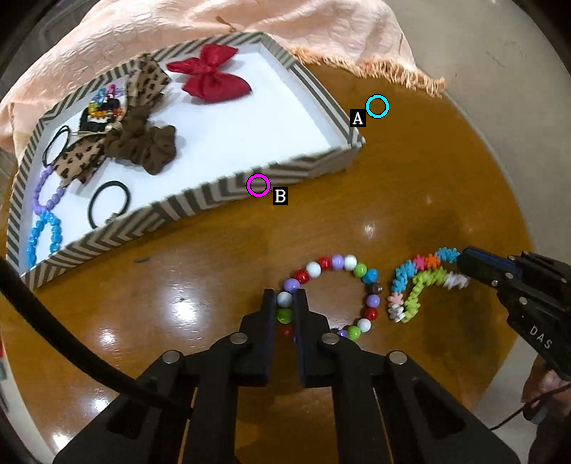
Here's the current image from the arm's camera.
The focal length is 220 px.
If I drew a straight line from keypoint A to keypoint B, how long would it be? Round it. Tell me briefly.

Straight line: 20 centimetres.

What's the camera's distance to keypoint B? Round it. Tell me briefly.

Around 14 centimetres.

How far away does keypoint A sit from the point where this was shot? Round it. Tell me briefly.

22 centimetres or so.

